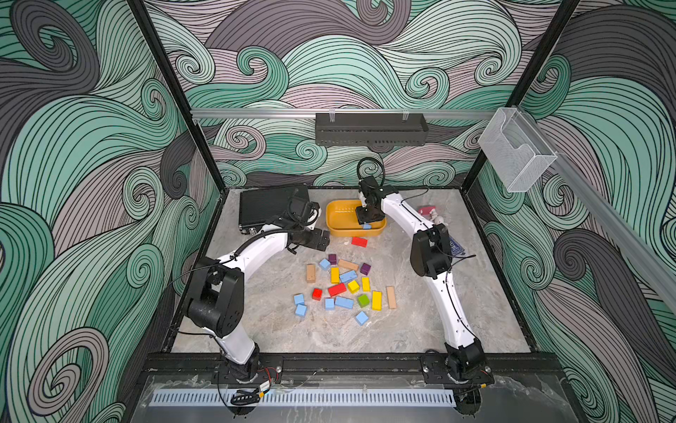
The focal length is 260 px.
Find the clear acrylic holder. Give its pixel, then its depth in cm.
(516, 150), 80.2 cm
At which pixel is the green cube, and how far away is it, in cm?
(363, 300), 87.1 cm
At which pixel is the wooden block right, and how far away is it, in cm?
(392, 294), 89.1 cm
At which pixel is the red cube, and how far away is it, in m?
(317, 294), 0.883 m
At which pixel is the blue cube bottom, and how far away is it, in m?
(361, 318), 0.824 m
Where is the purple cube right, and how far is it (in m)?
(365, 268), 0.947 m
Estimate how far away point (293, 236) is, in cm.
65.3
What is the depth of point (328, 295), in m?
0.894
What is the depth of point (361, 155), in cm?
114.8
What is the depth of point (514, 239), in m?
0.960
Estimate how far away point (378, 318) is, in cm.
85.0
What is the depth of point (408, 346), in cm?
79.4
